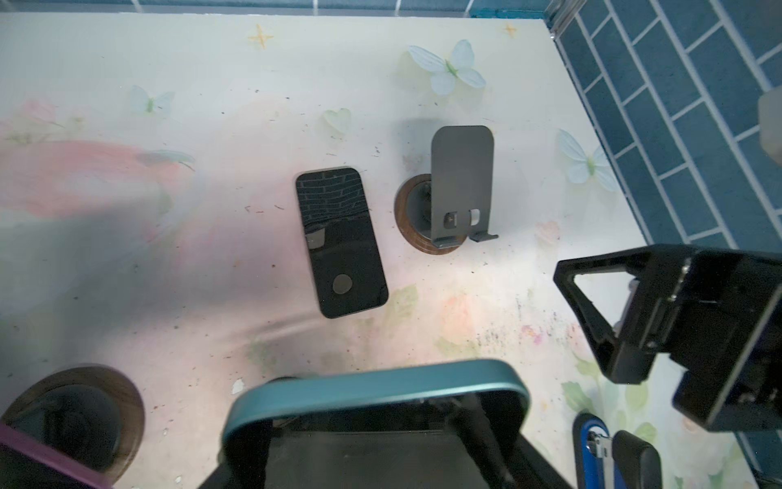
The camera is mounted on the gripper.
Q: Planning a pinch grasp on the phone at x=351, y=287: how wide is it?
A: 2.8 inches
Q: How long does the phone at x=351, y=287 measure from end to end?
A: 5.8 inches
